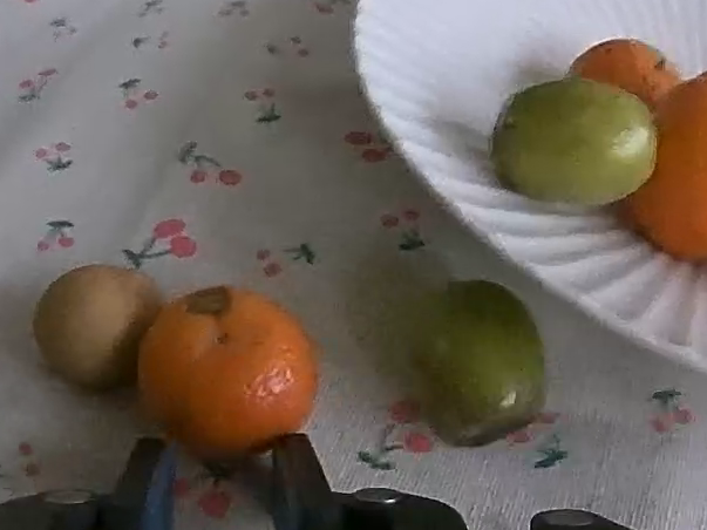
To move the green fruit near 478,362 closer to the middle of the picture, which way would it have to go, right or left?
left

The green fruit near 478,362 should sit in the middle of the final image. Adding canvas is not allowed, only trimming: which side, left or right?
left

